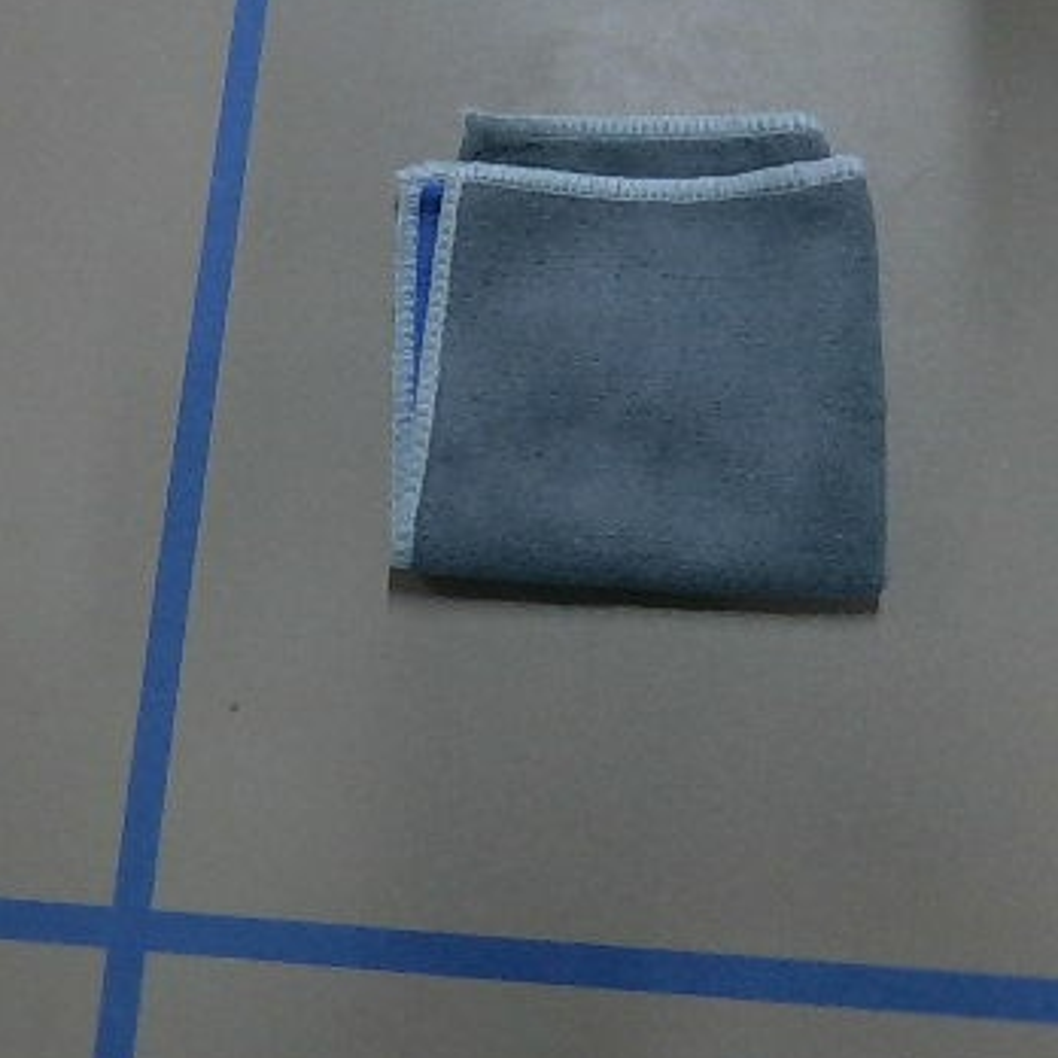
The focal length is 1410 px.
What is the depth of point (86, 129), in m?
0.422
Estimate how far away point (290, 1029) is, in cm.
34.0
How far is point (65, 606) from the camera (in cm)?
37.8
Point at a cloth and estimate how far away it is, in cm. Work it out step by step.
Position in the image: (639, 405)
Endpoints: (396, 358), (880, 358)
Size in pixels = 880 - 396 = 484 px
Physical size ≈ 12.6 cm
Distance = focal length × physical size / size in pixels = 1410 × 12.6 / 484 = 36.7 cm
